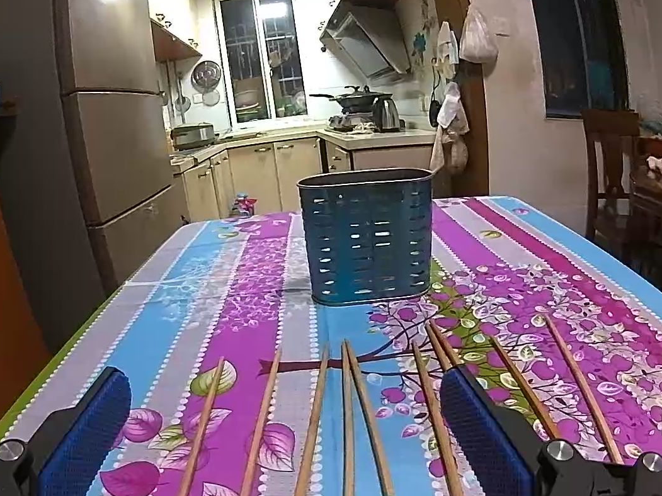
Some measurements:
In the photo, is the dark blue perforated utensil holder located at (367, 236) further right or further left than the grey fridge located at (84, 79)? right
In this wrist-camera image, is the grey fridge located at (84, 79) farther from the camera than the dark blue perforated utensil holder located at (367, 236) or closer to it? farther
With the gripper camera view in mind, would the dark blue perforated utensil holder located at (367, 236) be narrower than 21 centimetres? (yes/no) yes
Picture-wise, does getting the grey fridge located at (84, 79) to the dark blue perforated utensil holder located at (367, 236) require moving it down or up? down
